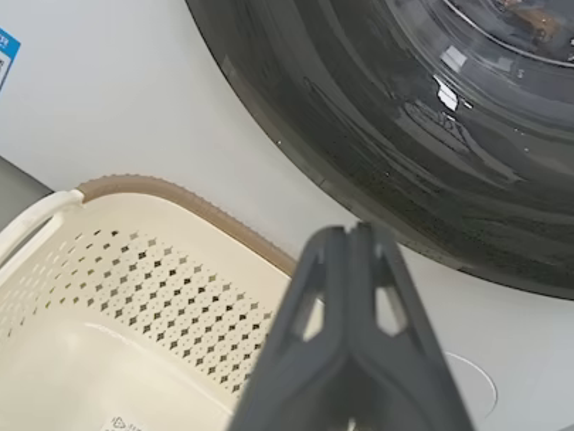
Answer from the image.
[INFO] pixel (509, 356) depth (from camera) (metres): 0.517
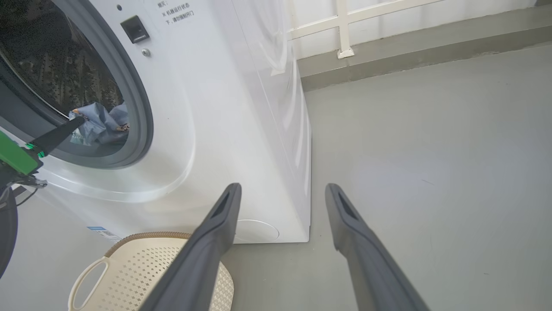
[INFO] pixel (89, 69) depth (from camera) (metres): 0.491
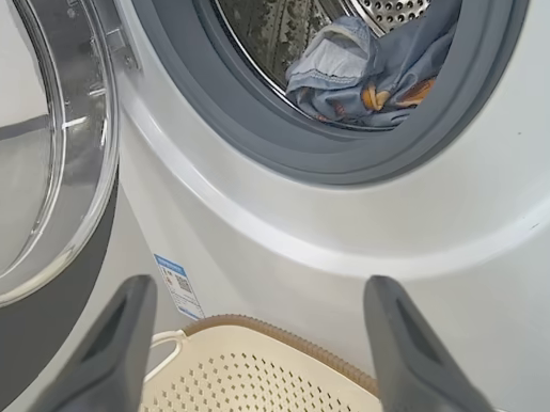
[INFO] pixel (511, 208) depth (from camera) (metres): 0.306
